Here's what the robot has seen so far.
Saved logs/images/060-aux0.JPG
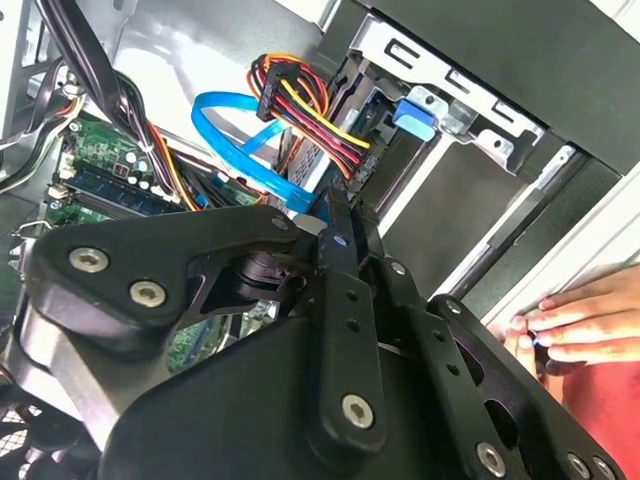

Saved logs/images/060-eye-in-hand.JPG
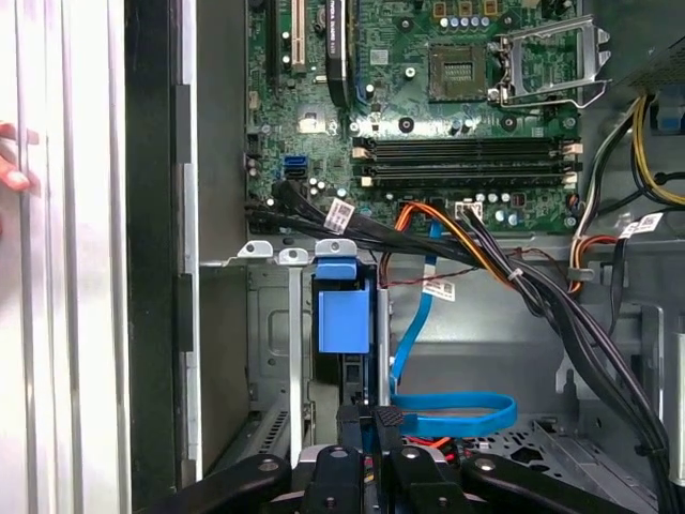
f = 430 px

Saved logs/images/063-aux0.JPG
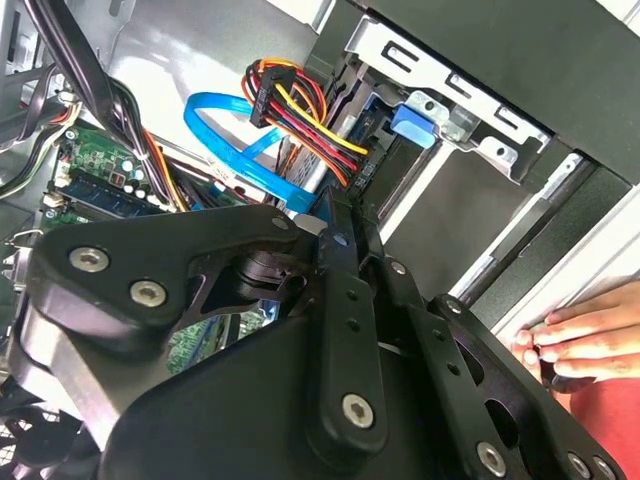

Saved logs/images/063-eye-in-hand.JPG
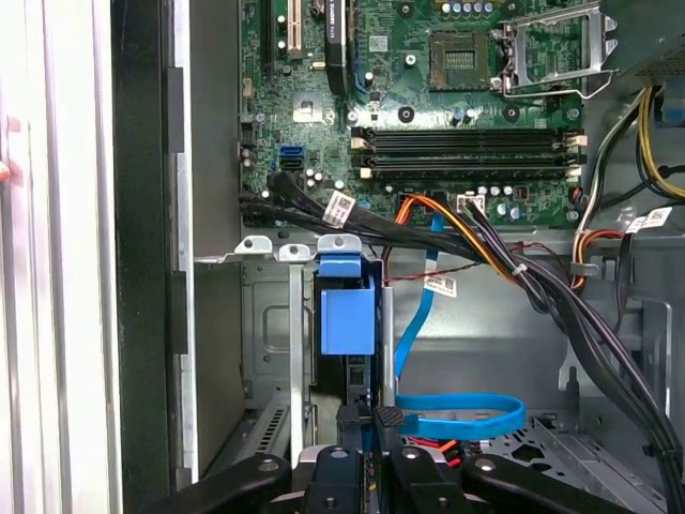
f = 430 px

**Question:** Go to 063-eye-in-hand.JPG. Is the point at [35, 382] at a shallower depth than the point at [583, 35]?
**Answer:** no

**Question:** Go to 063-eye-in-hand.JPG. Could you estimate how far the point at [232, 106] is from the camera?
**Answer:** around 29.1 cm

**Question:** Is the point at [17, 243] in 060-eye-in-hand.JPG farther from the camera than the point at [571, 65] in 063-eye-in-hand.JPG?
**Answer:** yes

